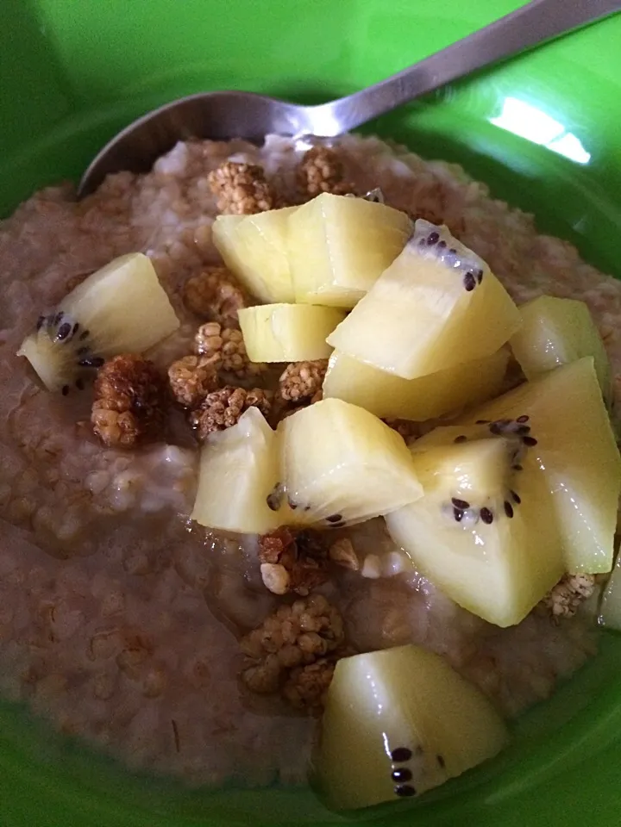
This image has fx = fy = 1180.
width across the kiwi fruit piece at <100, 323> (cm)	1.3
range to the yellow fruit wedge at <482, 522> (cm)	16.4
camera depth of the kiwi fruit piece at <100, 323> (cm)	18.8
